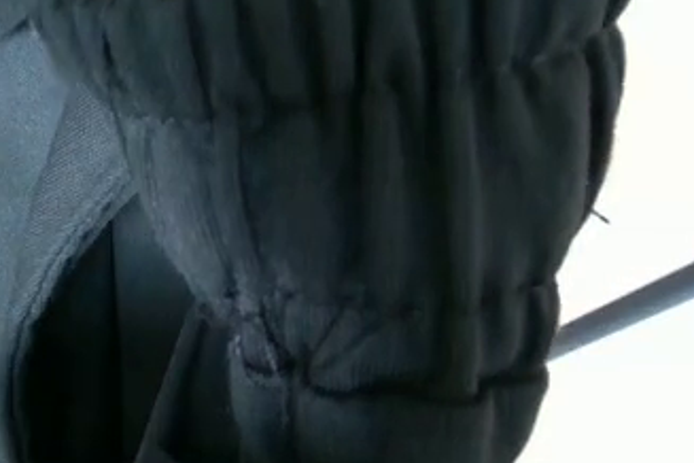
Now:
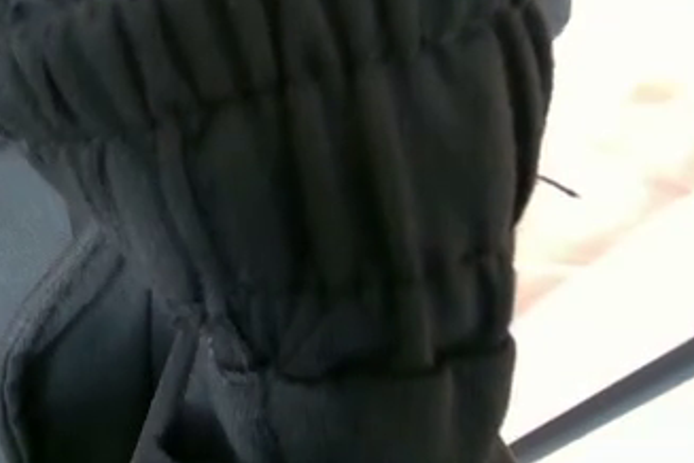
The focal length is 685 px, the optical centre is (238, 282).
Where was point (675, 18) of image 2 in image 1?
out of view
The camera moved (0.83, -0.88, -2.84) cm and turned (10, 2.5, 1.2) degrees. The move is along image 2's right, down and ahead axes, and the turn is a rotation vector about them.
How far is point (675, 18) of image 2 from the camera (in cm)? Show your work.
In image 1: out of view, so can't triangulate
Estimated depth ≈ 51.8 cm
